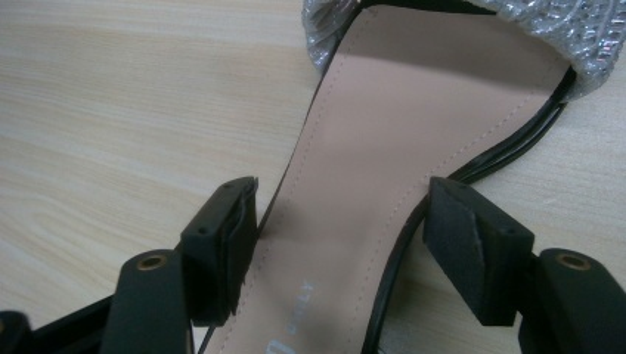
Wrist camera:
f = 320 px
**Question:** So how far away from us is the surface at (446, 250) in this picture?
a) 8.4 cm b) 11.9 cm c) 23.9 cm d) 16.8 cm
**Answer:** a

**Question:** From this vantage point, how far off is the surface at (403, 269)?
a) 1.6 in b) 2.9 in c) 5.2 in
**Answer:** c

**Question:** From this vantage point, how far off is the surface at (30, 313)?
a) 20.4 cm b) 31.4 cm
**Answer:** a

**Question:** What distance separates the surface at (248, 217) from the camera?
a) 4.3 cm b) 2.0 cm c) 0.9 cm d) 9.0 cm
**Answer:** d

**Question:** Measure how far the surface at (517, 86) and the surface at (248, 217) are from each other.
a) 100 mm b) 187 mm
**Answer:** a

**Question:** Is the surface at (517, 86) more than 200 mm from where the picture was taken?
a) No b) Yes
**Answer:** a

